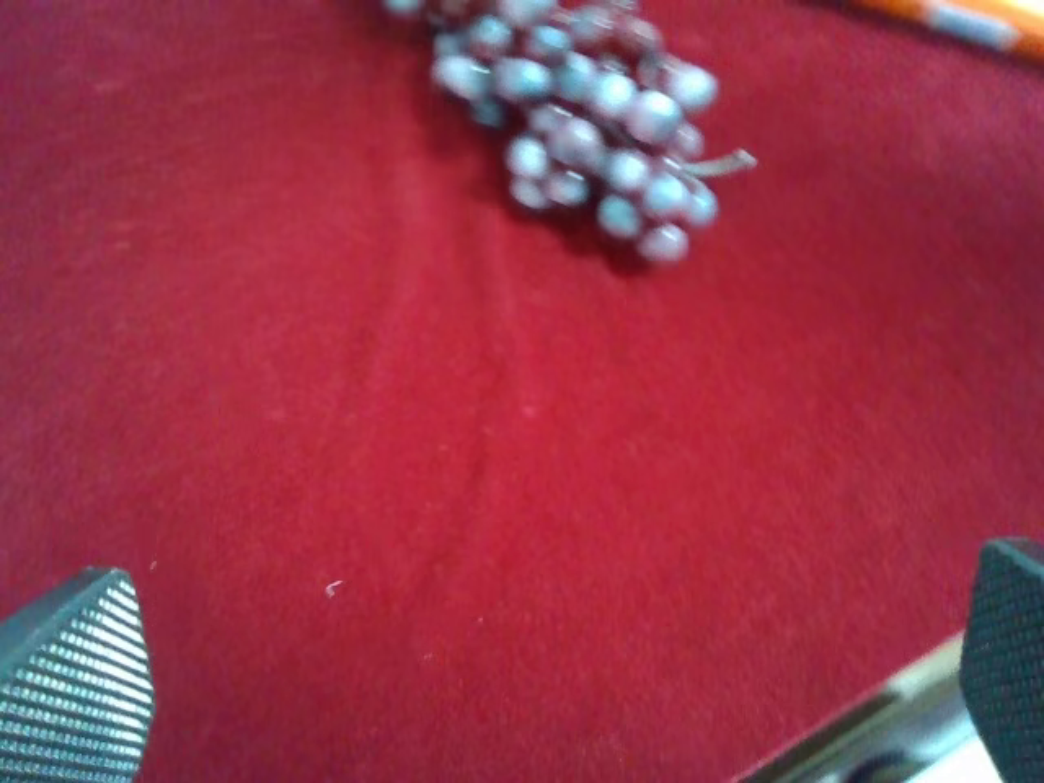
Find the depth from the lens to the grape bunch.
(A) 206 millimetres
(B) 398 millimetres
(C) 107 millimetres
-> B
